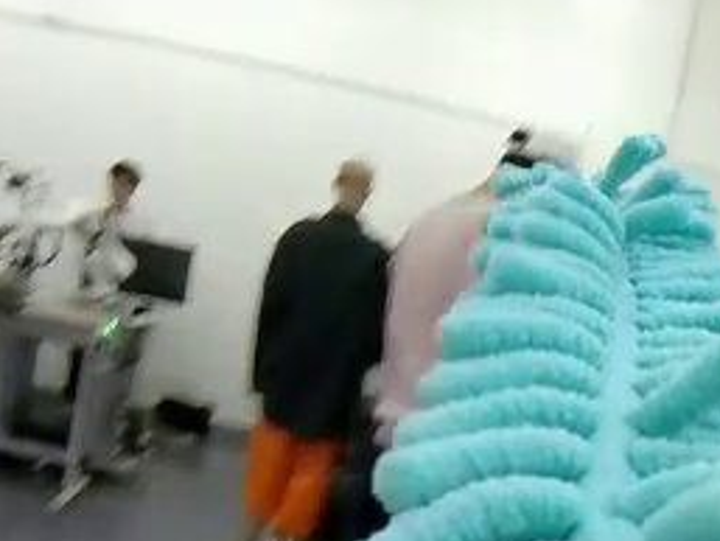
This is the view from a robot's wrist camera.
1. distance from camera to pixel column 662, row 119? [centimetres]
620.8 centimetres
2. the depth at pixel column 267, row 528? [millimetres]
3759 millimetres
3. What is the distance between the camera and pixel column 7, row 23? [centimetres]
624.2 centimetres
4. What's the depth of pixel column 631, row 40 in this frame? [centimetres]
616.3 centimetres
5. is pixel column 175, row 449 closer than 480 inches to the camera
Yes
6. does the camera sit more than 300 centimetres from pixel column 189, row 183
Yes
